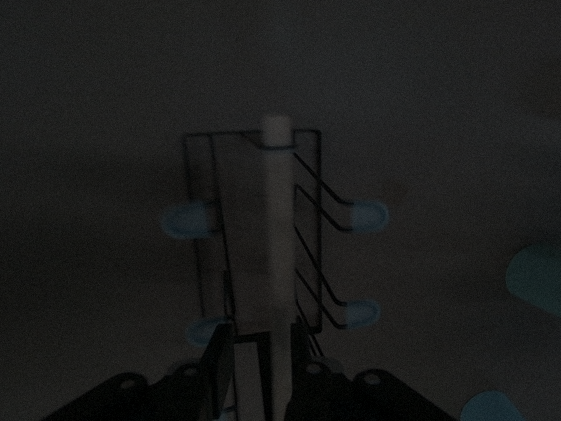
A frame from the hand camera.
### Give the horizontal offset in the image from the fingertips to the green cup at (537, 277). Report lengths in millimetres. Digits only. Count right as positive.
+303

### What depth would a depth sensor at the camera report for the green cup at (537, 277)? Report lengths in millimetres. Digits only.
388

